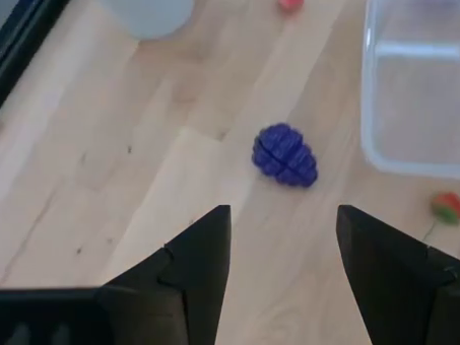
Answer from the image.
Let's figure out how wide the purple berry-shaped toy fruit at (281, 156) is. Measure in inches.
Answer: 1.7 inches
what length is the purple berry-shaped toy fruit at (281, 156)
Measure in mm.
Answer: 63 millimetres
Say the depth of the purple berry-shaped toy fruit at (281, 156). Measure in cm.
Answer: 27.3 centimetres
